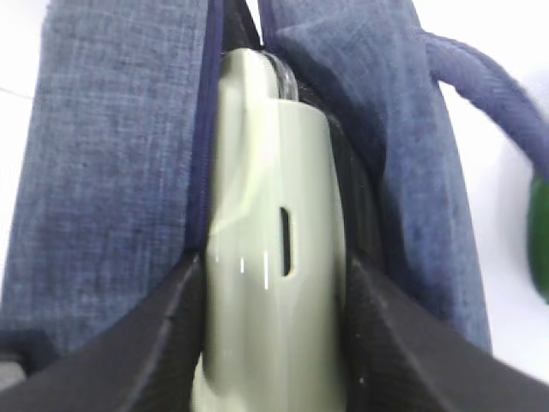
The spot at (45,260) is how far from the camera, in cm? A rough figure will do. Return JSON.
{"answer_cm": 11}

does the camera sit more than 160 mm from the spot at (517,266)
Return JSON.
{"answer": true}

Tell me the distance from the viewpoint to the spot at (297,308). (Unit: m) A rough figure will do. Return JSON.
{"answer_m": 0.10}

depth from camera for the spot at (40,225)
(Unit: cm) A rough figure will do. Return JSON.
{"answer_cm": 11}

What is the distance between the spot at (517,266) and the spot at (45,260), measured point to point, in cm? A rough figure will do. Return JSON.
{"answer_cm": 24}

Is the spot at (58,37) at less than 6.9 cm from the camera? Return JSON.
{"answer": false}

